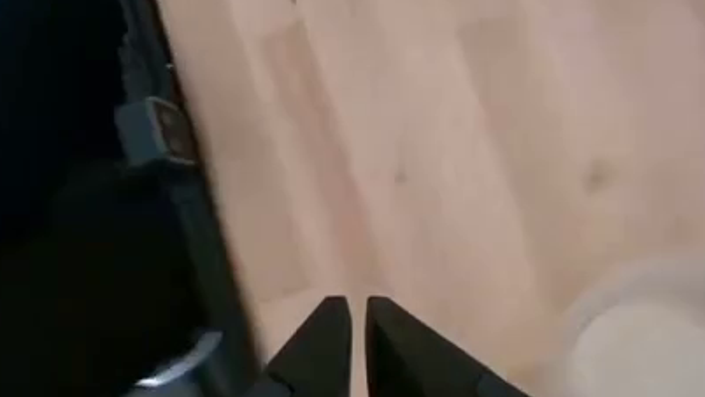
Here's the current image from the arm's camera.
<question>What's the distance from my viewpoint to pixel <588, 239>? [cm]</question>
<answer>~36.9 centimeters</answer>
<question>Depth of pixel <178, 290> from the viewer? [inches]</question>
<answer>~16.3 inches</answer>
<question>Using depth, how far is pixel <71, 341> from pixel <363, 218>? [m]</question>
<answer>~0.273 meters</answer>
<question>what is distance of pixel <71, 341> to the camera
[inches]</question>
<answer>~17.8 inches</answer>
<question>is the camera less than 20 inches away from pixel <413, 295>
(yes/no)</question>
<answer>yes</answer>
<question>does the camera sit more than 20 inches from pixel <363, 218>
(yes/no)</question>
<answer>no</answer>
